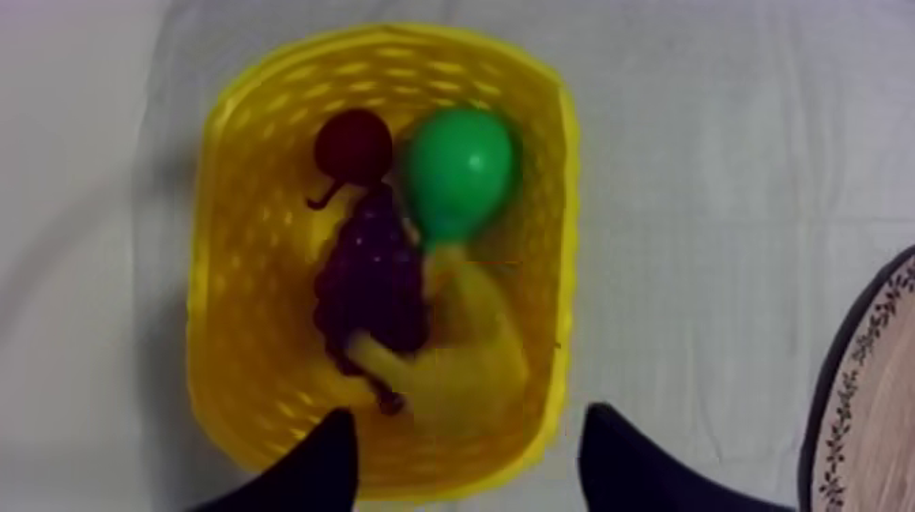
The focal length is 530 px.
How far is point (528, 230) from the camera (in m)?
0.277
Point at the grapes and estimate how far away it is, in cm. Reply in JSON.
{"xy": [371, 279], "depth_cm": 30.3}
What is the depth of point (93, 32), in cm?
29.4
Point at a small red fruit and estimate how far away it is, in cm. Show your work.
Location: (354, 142)
Endpoints: (327, 121), (357, 186)
Size in pixels = sqrt((357 - 327)^2 + (186 - 121)^2) = 72 px
Physical size: about 4.3 cm
Depth = focal length * physical size / size in pixels = 530 * 4.3 / 72 = 31.7 cm
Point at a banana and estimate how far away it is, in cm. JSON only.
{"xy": [471, 369], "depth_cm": 28.9}
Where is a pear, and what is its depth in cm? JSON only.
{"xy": [464, 164], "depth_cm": 27.6}
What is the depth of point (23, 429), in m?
0.237
